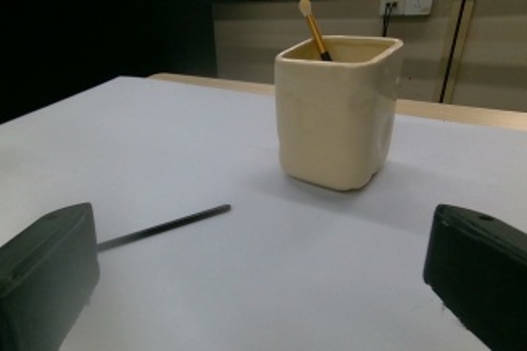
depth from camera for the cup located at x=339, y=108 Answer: around 256 millimetres
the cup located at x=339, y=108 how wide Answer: around 95 millimetres
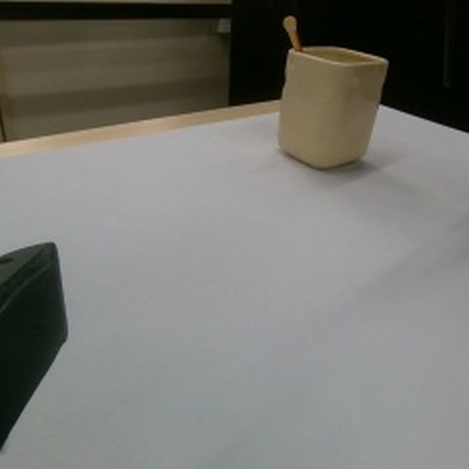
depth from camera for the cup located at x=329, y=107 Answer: around 423 millimetres
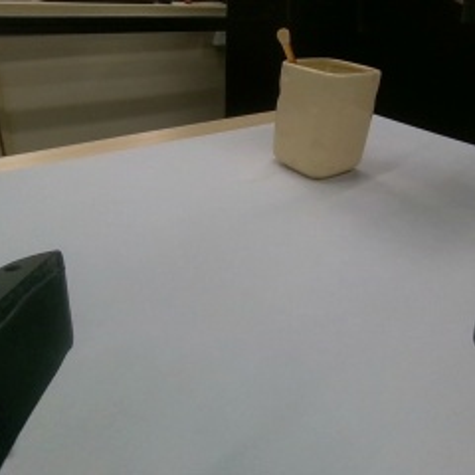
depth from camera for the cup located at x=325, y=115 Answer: around 422 millimetres
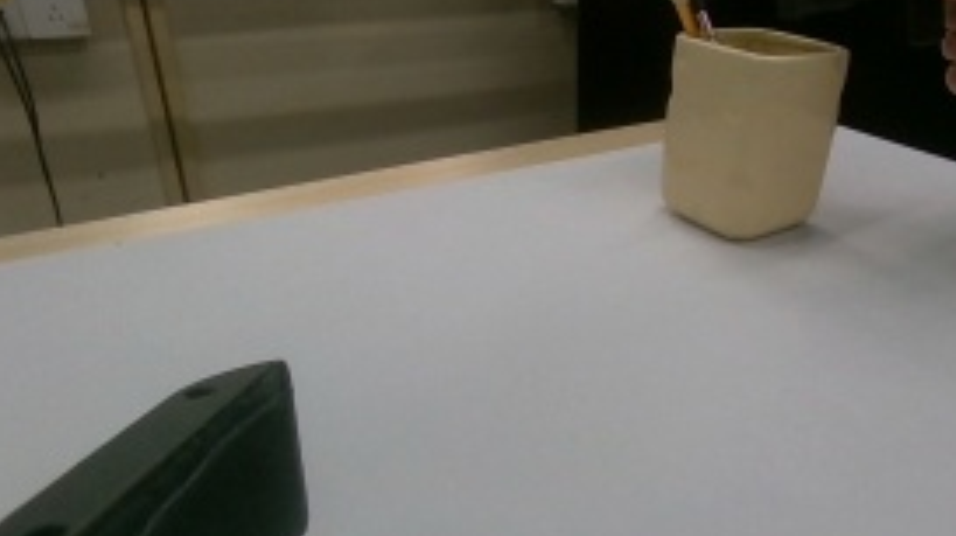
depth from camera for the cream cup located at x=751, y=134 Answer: around 427 millimetres
